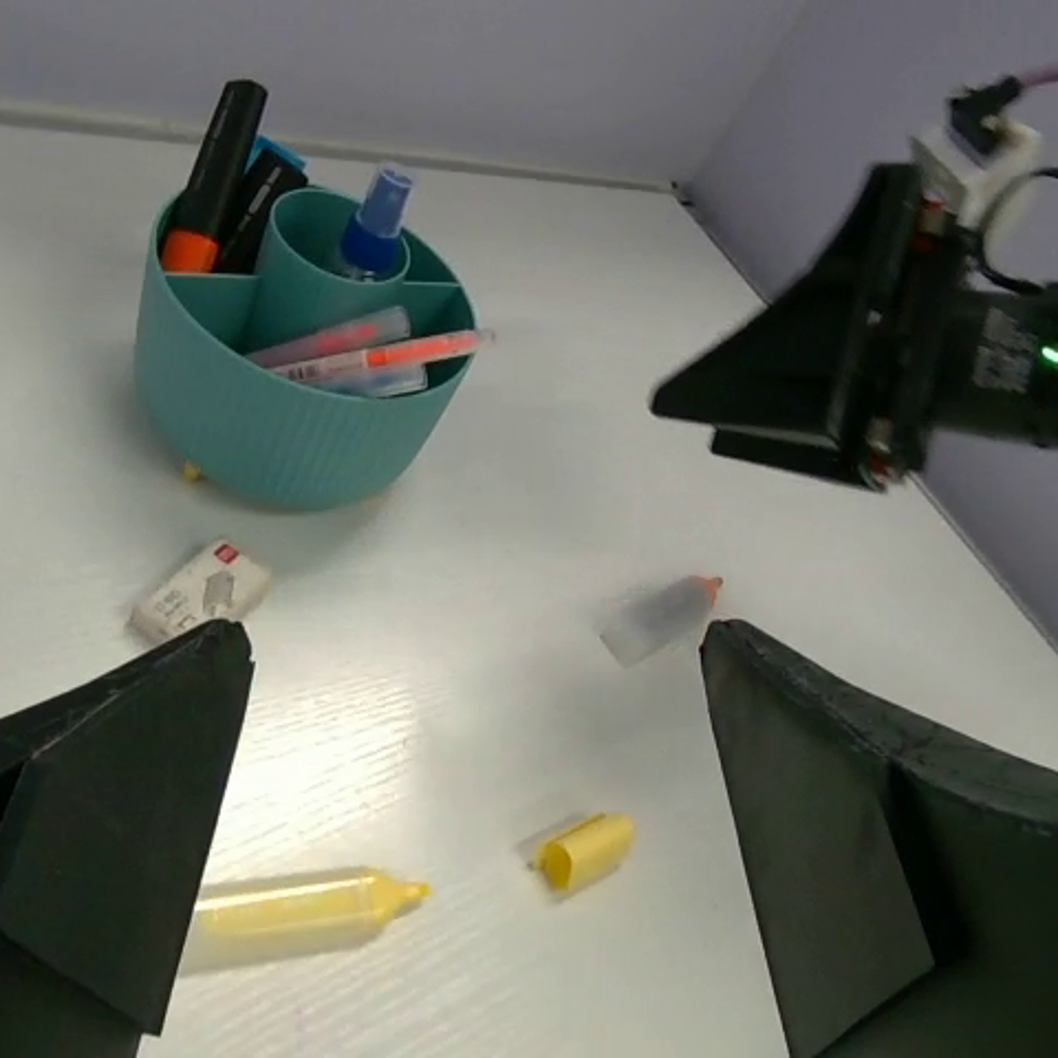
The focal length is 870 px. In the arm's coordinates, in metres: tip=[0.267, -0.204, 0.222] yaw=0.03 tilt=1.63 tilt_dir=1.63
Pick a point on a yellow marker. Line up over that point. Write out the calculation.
Yellow marker: at (287, 915)
Spot straight below the gripper: (229, 974)
Gap right in the image ≈ 0.015 m
Gap up in the image ≈ 0.019 m
Image right, in the arm's axes = (cos(yaw), sin(yaw)) = (cos(0.03), sin(0.03)) = (1.000, 0.030)
Image up, in the arm's axes = (-sin(yaw), cos(yaw)) = (-0.030, 1.000)
Move = gap right × image right + gap up × image up = 0.015 × (1.000, 0.030) + 0.019 × (-0.030, 1.000) = (0.014, 0.019) m
Goal = tip + move = (0.267, -0.204) + (0.014, 0.019) = (0.281, -0.185) m
Distance to move = √(0.014² + 0.019²) = 0.024 m
Lined up before the move (within 0.02 m)? 0.024 ≥ 0.02, so no
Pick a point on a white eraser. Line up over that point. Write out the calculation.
White eraser: at (223, 585)
Spot straight below the gripper: (229, 974)
Gap right in the image ≈ -0.038 m
Gap up in the image ≈ 0.143 m
Image right, in the arm's axes = (cos(yaw), sin(yaw)) = (cos(0.03), sin(0.03)) = (1.000, 0.030)
Image up, in the arm's axes = (-sin(yaw), cos(yaw)) = (-0.030, 1.000)
Move = gap right × image right + gap up × image up = -0.038 × (1.000, 0.030) + 0.143 × (-0.030, 1.000) = (-0.042, 0.142) m
Goal = tip + move = (0.267, -0.204) + (-0.042, 0.142) = (0.225, -0.062) m
Distance to move = √((-0.042)² + 0.142²) = 0.148 m
Lined up before the move (within 0.02 m)? 0.148 ≥ 0.02, so no
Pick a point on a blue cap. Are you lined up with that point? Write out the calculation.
Blue cap: at (371, 241)
Spot straight below the gripper: (229, 974)
Gap right in the image ≈ -0.022 m (as if seen from straight overhead; perspective puts the point's pixel right of the landing spot)
Gap up in the image ≈ 0.250 m
Image right, in the arm's axes = (cos(yaw), sin(yaw)) = (cos(0.03), sin(0.03)) = (1.000, 0.030)
Image up, in the arm's axes = (-sin(yaw), cos(yaw)) = (-0.030, 1.000)
Move = gap right × image right + gap up × image up = -0.022 × (1.000, 0.030) + 0.250 × (-0.030, 1.000) = (-0.029, 0.249) m
Goal = tip + move = (0.267, -0.204) + (-0.029, 0.249) = (0.238, 0.045) m
Distance to move = √((-0.029)² + 0.249²) = 0.251 m
Lined up (within 0.02 m)? 0.251 ≥ 0.02, so no
